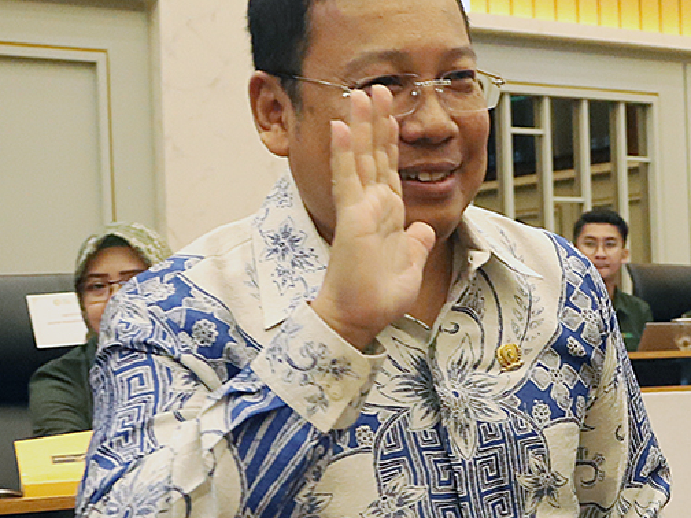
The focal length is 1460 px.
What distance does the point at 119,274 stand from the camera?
3.45 metres

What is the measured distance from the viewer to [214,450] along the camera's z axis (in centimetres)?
87

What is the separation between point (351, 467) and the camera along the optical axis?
0.99 metres

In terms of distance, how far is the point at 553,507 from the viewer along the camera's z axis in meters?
1.05

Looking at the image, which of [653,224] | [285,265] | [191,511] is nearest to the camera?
[191,511]

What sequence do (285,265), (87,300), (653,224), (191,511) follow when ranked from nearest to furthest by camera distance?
1. (191,511)
2. (285,265)
3. (87,300)
4. (653,224)

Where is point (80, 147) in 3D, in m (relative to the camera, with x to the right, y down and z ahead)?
(-0.99, -0.42, 5.59)

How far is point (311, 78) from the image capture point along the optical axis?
1032 mm

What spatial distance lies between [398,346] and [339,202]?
16cm

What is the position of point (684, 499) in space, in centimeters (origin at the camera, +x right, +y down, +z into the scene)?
(88, 62, 372)

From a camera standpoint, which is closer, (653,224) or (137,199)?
(137,199)

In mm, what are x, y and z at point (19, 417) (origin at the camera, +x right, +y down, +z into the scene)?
(-791, 387, 3631)

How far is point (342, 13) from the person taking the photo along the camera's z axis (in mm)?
1020

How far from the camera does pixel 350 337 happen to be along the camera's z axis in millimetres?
886

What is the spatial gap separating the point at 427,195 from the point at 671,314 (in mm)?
4926

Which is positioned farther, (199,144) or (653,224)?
(653,224)

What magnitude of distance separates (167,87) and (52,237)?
703 millimetres

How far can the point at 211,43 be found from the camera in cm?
560

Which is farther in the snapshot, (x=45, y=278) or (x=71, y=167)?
(x=71, y=167)

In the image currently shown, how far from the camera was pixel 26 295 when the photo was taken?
12.0 feet

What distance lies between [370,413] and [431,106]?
215 mm

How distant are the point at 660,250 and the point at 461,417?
6.05 meters

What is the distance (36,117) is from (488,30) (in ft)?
6.50
